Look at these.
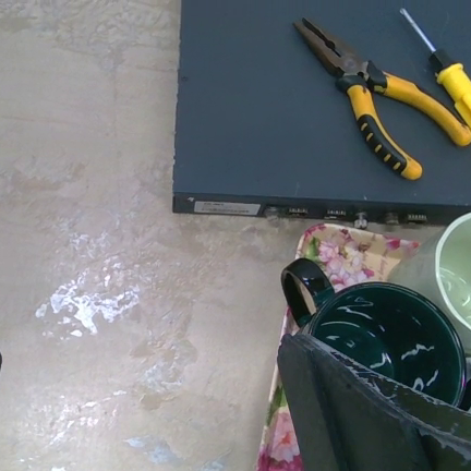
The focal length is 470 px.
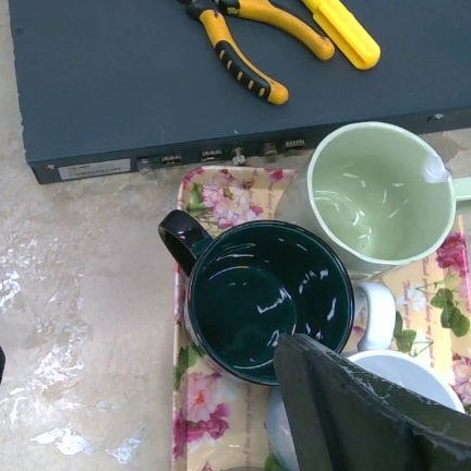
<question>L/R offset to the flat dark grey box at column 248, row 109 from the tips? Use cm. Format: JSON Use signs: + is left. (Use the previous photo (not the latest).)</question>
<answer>{"left_cm": -6.7}</answer>
